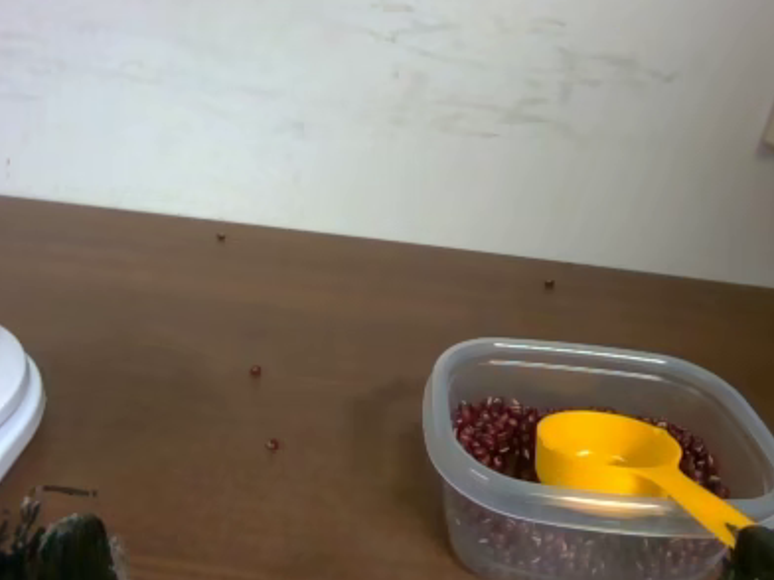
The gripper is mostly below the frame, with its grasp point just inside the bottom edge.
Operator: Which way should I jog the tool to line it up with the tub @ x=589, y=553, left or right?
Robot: right
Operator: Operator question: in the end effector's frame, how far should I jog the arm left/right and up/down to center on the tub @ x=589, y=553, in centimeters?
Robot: right 6.9 cm / down 13.1 cm
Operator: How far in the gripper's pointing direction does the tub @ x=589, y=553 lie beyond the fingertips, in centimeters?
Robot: 13.4 cm
